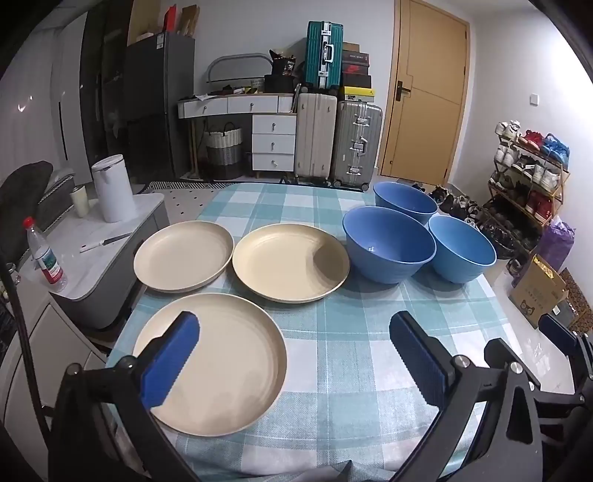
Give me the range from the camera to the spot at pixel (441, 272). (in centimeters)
36.6 centimeters

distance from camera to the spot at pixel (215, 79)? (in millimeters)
1611 millimeters

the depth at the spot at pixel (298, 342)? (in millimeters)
283 millimeters

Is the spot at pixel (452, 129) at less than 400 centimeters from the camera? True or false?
true

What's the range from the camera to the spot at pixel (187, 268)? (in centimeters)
37.4 centimeters

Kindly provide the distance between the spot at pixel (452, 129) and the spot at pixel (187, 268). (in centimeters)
275.2 centimeters

